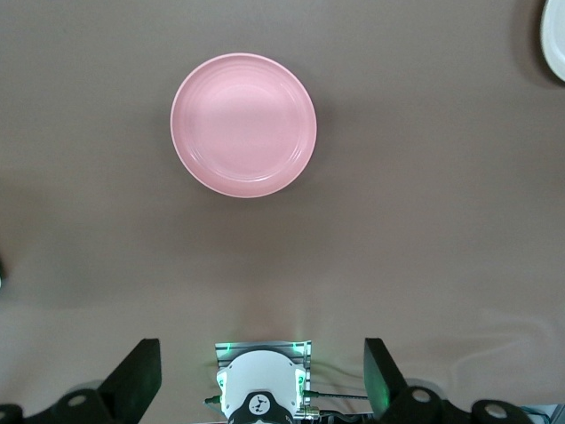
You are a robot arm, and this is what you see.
What's the depth of the spot at <326, 291> in this frame? [cm] Tell me briefly. Answer: 63.7 centimetres.
What's the depth of the pink plate near <244, 124> in this frame? [cm] Tell me briefly. Answer: 49.1 centimetres.
What's the depth of the spot at <549, 113> in this frame? [cm] Tell me briefly. Answer: 50.5 centimetres.
What's the depth of the spot at <204, 91> in this frame? [cm] Tell me briefly. Answer: 46.5 centimetres.
